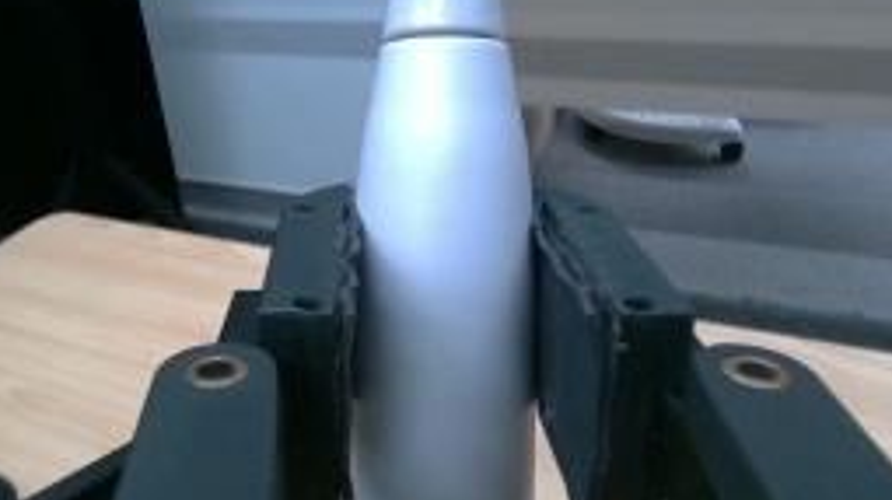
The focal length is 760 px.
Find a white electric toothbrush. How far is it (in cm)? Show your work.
Pixel: (442, 190)
Opposite edges: (357, 201), (529, 204)
Apparent span = √((529 - 357)² + (204 - 201)²) = 172 px
Real span ≈ 2.3 cm
Distance = focal length · real span / apparent span = 760 · 2.3 / 172 = 10.2 cm
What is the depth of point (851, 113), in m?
1.175
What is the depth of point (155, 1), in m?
1.588
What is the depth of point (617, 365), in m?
0.074
